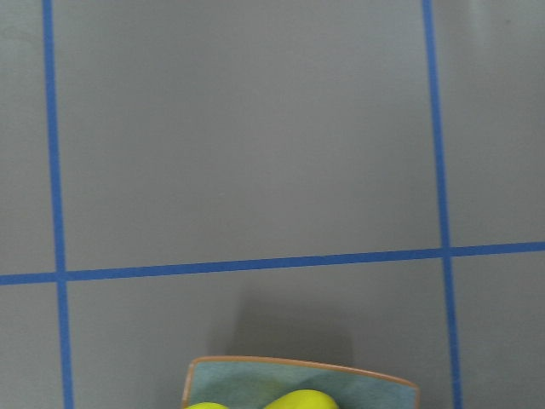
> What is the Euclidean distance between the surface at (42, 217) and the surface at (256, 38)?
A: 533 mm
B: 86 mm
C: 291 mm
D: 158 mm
C: 291 mm
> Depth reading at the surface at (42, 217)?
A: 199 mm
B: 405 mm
B: 405 mm
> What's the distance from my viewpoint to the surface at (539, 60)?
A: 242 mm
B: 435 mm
B: 435 mm
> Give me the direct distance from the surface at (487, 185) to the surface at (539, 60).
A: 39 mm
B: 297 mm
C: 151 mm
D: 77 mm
C: 151 mm
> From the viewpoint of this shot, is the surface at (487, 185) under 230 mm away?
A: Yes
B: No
B: No
